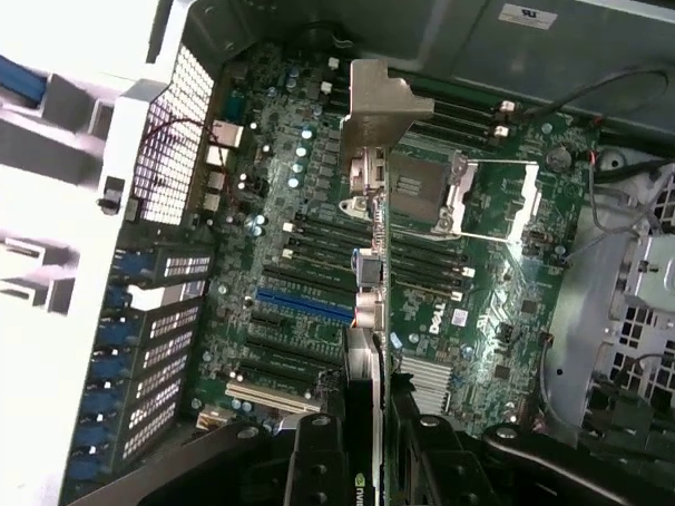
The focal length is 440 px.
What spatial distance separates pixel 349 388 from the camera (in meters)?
0.142

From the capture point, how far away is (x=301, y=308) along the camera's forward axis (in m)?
0.367

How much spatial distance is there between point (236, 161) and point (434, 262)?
0.606 ft

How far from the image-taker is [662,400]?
0.306 m

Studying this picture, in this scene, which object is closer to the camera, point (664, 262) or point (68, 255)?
point (664, 262)

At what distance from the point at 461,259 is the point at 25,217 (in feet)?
1.263

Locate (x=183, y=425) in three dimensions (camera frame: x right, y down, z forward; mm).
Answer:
(-130, 145, 366)

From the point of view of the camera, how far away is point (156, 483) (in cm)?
8.1

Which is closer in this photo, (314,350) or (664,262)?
(664,262)

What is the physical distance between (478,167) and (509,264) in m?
0.084

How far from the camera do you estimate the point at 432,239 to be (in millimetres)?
365

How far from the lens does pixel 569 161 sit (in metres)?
0.356

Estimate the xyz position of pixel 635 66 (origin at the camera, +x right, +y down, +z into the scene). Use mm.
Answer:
(187, -117, 272)

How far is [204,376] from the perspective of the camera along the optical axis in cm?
37.4

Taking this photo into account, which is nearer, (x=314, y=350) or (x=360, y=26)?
(x=360, y=26)

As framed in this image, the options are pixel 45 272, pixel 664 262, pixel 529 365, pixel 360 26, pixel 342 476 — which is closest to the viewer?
pixel 342 476

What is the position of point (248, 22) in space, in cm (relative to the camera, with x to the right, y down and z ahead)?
(-6.0, -15.7, 30.0)

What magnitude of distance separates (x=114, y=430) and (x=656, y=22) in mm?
377

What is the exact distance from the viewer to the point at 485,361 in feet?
1.192

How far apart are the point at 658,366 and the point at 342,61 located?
0.338m

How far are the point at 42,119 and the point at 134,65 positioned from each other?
0.300ft

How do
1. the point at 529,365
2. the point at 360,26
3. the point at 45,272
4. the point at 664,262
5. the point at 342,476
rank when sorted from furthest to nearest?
the point at 45,272, the point at 529,365, the point at 360,26, the point at 664,262, the point at 342,476

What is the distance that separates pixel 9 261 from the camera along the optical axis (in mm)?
391
